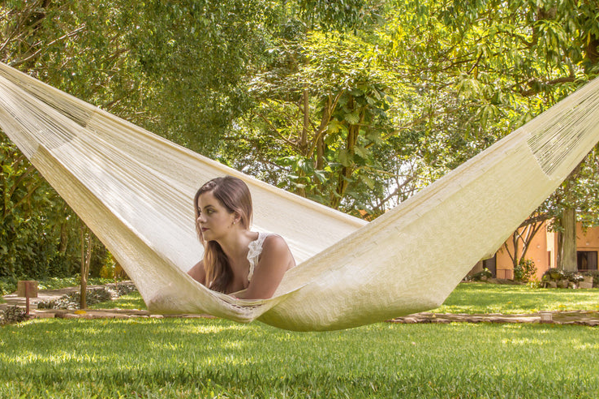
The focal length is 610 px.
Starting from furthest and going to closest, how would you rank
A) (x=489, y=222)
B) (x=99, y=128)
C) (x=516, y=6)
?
(x=516, y=6)
(x=99, y=128)
(x=489, y=222)

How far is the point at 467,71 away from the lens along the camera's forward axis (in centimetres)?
545

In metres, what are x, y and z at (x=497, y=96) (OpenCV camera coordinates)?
(1.51, -0.78, 4.64)

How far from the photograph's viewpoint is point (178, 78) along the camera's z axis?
16.6 ft

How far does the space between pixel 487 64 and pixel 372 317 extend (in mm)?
4399

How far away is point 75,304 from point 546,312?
5397mm

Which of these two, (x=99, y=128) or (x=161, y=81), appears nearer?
(x=99, y=128)

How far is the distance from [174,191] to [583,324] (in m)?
4.19

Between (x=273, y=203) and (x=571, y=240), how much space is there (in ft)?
37.0

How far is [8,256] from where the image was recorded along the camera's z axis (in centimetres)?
665

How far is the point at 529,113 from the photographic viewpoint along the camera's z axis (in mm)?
4215

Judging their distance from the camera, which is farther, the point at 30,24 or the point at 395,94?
the point at 395,94

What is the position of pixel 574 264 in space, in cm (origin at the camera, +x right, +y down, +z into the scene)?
(575, 137, 1275)

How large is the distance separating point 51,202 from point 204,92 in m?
2.56

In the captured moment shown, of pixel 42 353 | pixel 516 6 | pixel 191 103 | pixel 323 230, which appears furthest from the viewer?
pixel 191 103

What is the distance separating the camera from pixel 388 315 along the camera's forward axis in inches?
76.5

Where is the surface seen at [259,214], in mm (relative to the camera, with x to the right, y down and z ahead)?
(-192, 72, 2925)

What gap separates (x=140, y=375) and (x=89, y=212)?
87 centimetres

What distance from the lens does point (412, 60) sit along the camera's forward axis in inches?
223

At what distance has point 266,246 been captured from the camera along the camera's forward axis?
2124mm

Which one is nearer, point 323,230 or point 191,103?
point 323,230

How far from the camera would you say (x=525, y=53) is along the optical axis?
5443mm

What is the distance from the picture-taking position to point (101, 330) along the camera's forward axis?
15.2 feet
